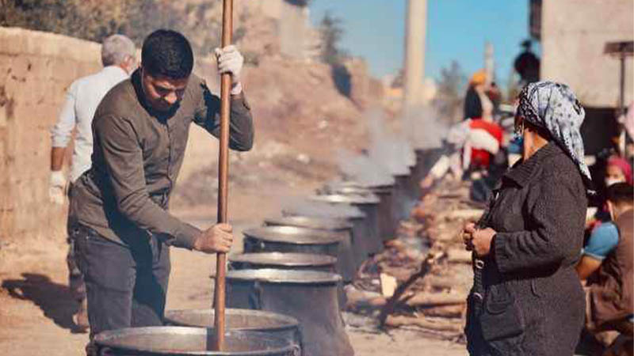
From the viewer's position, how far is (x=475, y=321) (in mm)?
7377

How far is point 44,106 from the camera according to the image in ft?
67.7

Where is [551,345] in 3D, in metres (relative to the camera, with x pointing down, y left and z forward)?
(0.56, -0.79, 7.19)

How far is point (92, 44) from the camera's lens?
2299 centimetres

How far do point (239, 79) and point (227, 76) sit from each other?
0.99m

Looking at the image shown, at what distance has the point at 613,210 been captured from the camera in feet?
44.1

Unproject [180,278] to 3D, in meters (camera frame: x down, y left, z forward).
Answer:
(0.88, 1.20, 18.85)

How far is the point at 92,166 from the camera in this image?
32.5 feet

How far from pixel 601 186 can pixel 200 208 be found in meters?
14.9

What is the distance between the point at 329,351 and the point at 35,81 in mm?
9867

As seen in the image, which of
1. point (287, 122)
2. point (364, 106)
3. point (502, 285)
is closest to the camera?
point (502, 285)

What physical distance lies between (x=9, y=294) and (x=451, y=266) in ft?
10.9

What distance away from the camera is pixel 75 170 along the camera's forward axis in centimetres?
1357

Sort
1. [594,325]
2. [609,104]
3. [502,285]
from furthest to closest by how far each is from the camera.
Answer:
[609,104] > [594,325] > [502,285]

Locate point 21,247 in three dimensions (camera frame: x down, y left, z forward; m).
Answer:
(0.62, 2.66, 19.22)

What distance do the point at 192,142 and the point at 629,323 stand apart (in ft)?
70.2

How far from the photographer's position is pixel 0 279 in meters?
16.9

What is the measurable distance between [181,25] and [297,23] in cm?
4749

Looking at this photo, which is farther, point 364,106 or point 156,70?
point 364,106

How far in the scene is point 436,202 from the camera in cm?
2587

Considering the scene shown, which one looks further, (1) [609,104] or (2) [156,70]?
(1) [609,104]

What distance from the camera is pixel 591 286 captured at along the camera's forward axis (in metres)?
13.5

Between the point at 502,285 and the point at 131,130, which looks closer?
the point at 502,285
